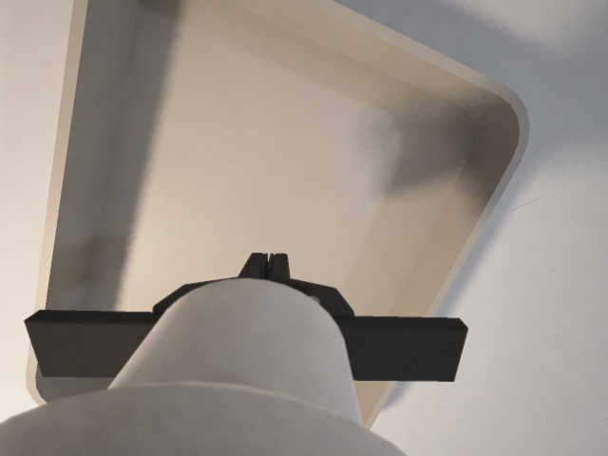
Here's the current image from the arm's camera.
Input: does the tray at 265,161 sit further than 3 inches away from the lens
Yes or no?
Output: yes
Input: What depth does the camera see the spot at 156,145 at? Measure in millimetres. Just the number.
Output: 177
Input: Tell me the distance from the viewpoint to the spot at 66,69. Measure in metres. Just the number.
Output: 0.129
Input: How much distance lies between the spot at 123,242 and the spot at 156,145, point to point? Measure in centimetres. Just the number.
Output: 7.3
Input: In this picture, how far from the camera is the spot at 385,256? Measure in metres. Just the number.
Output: 0.210
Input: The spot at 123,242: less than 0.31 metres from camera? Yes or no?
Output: yes
